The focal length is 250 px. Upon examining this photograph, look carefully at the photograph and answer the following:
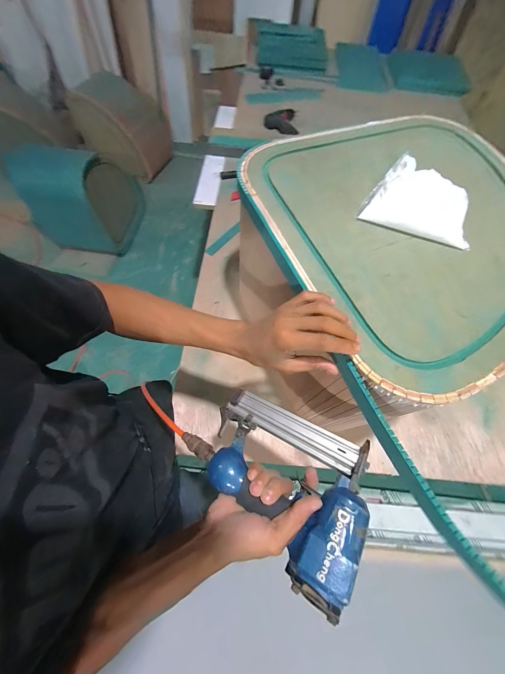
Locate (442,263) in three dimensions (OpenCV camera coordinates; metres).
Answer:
(0.296, -0.114, 0.391)

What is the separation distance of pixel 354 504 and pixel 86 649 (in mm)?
308

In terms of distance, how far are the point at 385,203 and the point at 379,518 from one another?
1.396 m

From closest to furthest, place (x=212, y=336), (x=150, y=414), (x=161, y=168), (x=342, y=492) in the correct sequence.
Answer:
(x=342, y=492)
(x=212, y=336)
(x=150, y=414)
(x=161, y=168)

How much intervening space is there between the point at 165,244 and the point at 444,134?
1811 millimetres

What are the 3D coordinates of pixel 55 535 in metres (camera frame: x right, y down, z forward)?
(-0.174, 0.176, 0.223)

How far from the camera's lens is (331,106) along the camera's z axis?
129.1 centimetres

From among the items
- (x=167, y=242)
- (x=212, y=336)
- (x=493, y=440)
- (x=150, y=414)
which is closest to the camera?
(x=212, y=336)

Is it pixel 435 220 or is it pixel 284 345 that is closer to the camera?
pixel 284 345

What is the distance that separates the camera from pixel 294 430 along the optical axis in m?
0.347

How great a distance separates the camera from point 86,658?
9.94 inches

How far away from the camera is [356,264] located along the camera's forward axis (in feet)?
1.273

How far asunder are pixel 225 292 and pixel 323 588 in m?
0.678

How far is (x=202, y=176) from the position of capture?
101.1 centimetres

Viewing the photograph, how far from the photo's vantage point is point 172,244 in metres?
1.957

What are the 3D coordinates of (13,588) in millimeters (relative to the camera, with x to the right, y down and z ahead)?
(-175, 183, 183)

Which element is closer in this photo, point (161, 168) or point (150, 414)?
point (150, 414)

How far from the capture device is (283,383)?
2.182ft

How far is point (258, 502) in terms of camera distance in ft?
0.965

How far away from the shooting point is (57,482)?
238 millimetres

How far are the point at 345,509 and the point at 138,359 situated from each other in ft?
4.886

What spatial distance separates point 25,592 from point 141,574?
4.94 inches

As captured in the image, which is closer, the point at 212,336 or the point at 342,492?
the point at 342,492
